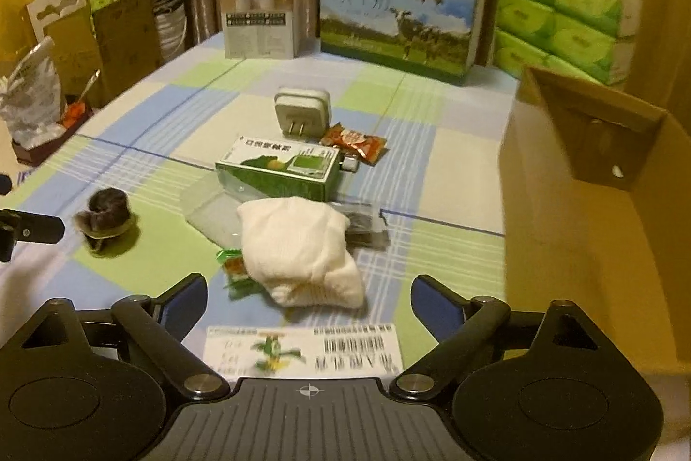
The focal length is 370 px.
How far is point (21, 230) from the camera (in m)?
0.172
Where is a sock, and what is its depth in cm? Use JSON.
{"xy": [305, 254], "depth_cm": 24.2}
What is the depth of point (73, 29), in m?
0.943
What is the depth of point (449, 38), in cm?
50.4
